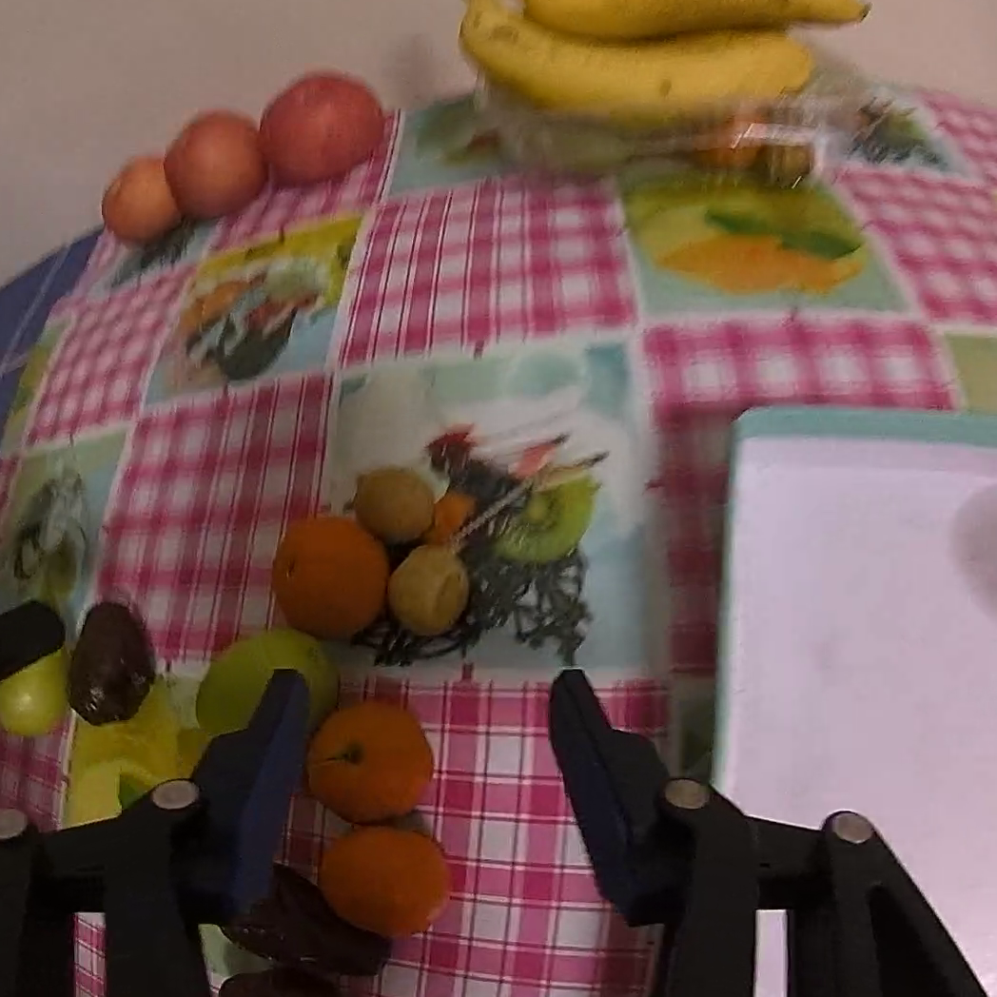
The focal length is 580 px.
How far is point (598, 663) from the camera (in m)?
0.164
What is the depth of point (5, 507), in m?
0.307
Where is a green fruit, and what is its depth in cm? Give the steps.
Pixel: (550, 526)
Edge pixels: (522, 561), (588, 479)
Apparent size = √((588 - 522)² + (561 - 479)²) = 105 px
Real size ≈ 3.5 cm
Depth = focal length × real size / apparent size = 580 × 3.5 / 105 = 19.3 cm
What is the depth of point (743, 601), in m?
0.152
